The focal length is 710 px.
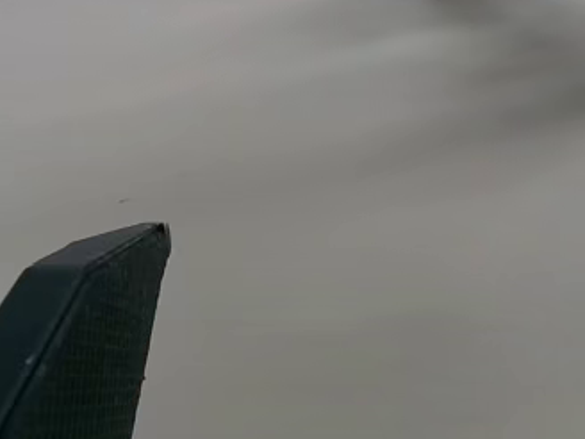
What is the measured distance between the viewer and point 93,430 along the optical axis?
0.074 meters

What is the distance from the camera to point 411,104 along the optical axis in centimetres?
30.4

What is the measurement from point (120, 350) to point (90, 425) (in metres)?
0.011

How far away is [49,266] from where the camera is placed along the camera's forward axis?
0.080 m

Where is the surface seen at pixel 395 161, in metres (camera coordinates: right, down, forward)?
(0.040, -0.022, 0.269)

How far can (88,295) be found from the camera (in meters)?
0.076

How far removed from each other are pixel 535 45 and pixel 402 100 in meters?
0.091

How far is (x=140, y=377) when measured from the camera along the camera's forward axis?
90 mm

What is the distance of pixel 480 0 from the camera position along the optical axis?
0.388 m

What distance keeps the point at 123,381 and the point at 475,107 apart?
0.246 m

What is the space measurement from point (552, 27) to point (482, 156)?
13.3 cm

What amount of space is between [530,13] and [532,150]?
13.8 centimetres

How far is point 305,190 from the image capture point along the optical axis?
0.257m

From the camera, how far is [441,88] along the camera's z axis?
313mm

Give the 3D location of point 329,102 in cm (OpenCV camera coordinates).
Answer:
(1.6, -5.1, 30.6)

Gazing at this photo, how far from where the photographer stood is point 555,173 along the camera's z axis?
26.0 centimetres

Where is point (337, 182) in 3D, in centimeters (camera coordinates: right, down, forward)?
(1.7, -1.4, 26.0)
